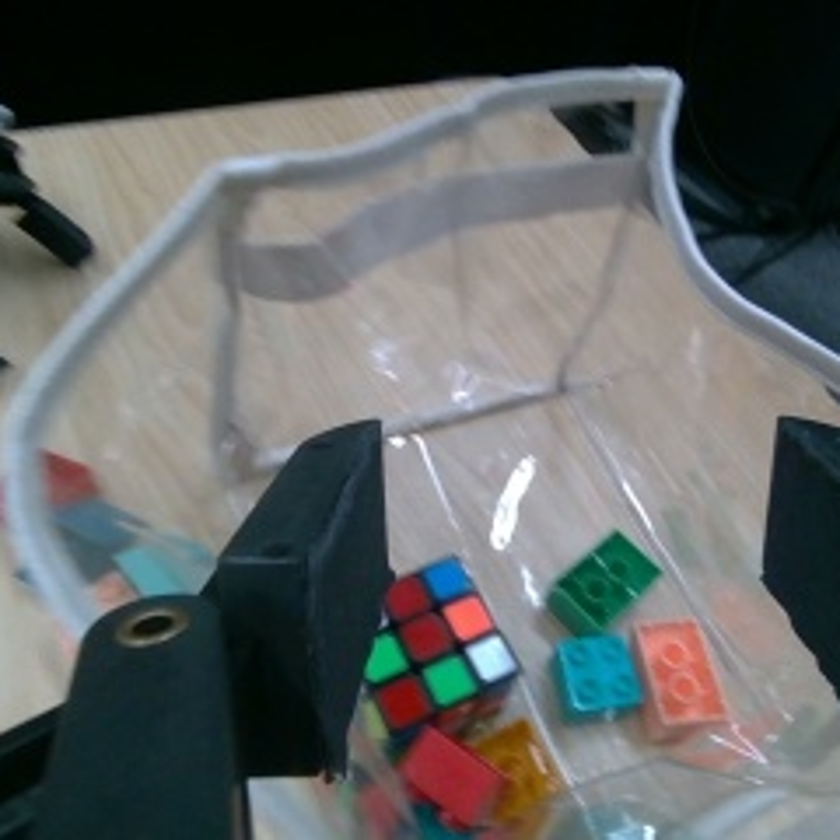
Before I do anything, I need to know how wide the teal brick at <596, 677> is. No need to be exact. 37 mm
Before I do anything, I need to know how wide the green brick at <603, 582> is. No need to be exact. 31 mm
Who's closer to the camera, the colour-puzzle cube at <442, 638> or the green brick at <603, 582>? the colour-puzzle cube
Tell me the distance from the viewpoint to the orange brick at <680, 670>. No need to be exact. 344 mm
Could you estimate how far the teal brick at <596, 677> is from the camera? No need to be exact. 329 mm
